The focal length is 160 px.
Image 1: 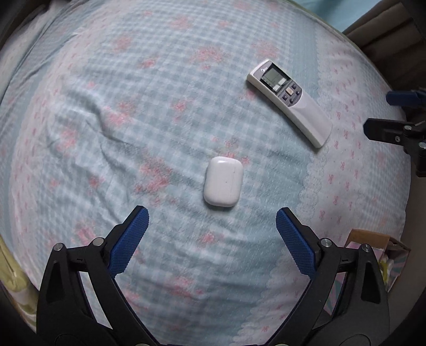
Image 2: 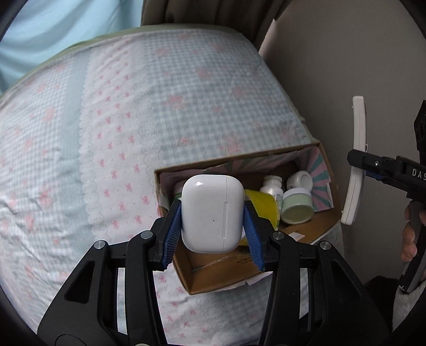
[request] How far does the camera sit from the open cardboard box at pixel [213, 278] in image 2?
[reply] 7.5 in
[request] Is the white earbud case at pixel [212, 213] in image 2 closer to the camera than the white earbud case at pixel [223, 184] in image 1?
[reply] Yes
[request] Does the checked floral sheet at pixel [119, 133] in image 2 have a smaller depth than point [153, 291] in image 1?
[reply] No
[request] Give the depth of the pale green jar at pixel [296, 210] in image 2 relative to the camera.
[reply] 10.8 in
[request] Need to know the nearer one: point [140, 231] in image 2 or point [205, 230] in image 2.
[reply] Point [205, 230] in image 2
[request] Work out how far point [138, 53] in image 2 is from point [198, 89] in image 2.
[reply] 9.3 in
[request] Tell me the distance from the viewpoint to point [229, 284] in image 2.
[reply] 6.7 in
